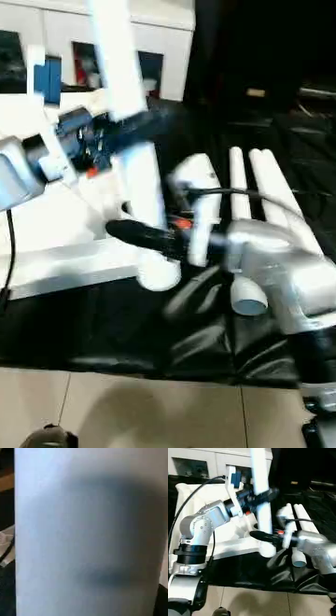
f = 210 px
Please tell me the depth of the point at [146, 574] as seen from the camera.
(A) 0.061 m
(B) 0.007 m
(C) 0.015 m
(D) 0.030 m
A
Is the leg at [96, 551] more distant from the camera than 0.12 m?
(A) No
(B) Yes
A
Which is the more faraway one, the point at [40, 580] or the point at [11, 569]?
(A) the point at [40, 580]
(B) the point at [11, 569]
B
